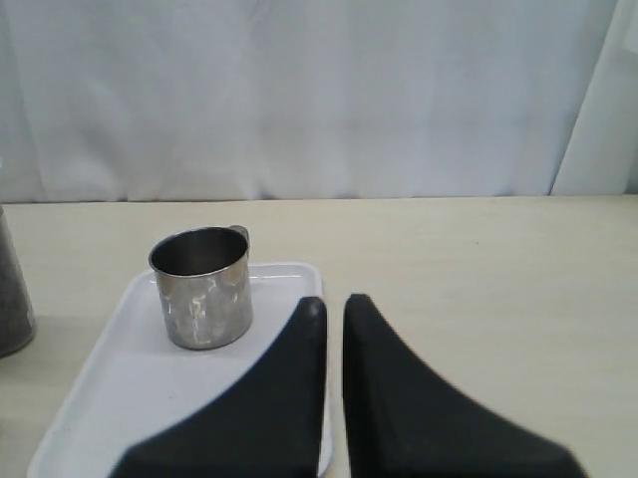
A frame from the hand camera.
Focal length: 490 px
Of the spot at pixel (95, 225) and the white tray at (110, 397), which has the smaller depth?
white tray at (110, 397)
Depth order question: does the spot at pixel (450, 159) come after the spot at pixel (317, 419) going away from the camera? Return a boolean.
True
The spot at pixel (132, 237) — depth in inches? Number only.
24.6
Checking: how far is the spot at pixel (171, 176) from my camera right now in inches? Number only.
27.6
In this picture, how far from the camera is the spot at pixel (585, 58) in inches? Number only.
24.3
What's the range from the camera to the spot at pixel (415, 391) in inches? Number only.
2.9
